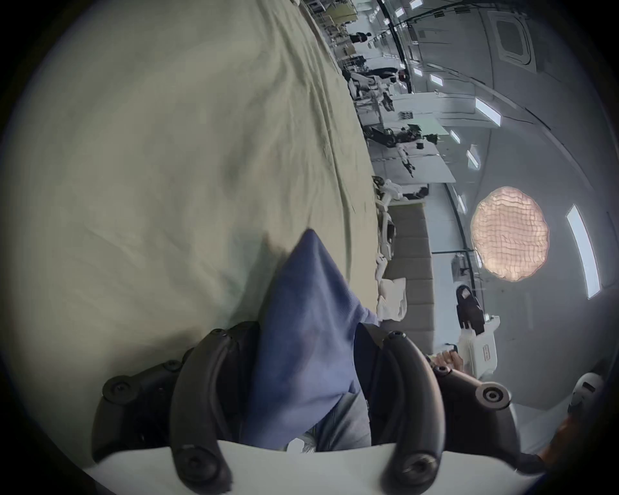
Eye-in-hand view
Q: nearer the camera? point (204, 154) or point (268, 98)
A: Point (204, 154).
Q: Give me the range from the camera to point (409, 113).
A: 393cm.
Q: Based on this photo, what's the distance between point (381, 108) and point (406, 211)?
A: 306cm.
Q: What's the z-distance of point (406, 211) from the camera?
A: 125cm.
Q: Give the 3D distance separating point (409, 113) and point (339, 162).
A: 601cm.
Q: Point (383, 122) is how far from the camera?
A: 296cm.
